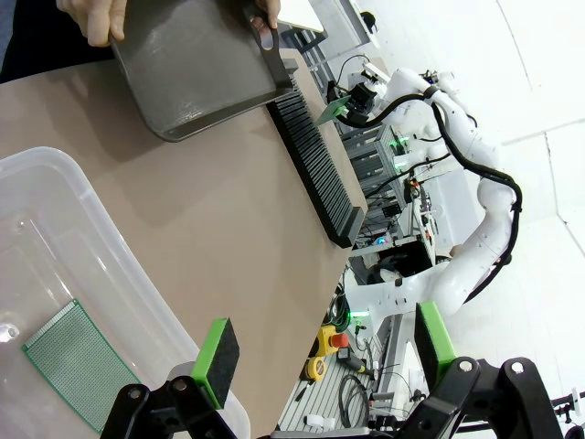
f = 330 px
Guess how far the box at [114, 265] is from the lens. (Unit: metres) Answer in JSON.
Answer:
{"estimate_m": 0.244}
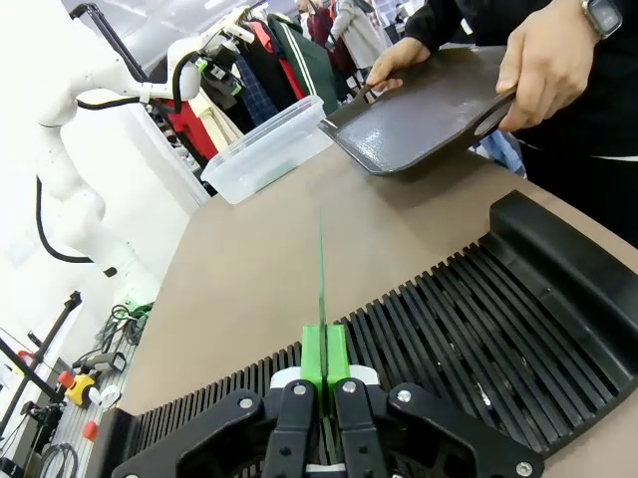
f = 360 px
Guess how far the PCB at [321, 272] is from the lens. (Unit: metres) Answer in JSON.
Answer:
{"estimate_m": 0.418}
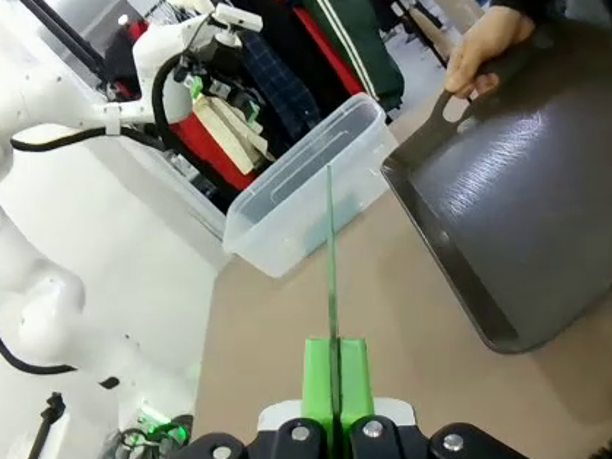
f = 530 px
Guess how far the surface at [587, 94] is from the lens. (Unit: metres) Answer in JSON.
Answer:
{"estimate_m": 0.439}
